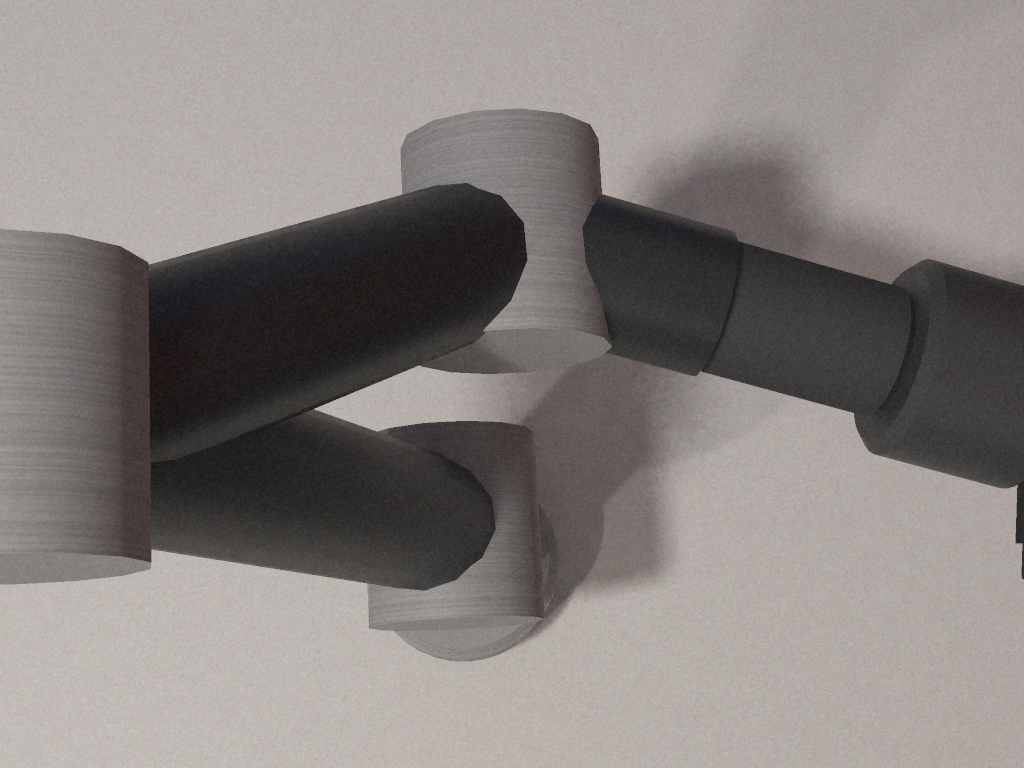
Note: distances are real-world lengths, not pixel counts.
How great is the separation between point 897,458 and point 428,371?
11.24 inches

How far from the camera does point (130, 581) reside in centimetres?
77.7

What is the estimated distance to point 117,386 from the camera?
0.377 m

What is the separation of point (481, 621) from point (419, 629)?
35mm

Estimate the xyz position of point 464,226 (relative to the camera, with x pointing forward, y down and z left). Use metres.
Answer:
(0.502, -0.046, 0.014)

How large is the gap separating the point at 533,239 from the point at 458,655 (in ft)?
0.889

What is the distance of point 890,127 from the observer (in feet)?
2.692

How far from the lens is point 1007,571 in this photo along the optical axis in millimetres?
778

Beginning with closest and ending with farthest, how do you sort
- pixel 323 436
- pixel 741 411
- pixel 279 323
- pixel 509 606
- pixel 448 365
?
1. pixel 279 323
2. pixel 323 436
3. pixel 448 365
4. pixel 509 606
5. pixel 741 411

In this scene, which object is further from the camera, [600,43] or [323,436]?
[600,43]

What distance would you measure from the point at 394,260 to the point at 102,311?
112 mm

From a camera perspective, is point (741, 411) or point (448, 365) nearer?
point (448, 365)

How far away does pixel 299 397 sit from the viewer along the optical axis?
1.460ft

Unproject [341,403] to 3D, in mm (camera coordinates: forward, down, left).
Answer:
(794, 9, 78)

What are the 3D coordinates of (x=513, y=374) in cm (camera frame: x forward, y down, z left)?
(79.6, -0.4, -0.1)

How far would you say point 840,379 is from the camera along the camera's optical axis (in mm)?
550

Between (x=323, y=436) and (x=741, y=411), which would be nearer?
(x=323, y=436)

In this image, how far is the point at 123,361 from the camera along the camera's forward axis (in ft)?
1.248

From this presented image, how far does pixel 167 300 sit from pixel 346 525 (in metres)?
0.118

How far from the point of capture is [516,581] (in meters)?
0.612

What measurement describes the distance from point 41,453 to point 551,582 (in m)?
0.406

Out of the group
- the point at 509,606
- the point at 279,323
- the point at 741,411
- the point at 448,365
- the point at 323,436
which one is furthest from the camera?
the point at 741,411

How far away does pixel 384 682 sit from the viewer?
0.768 meters
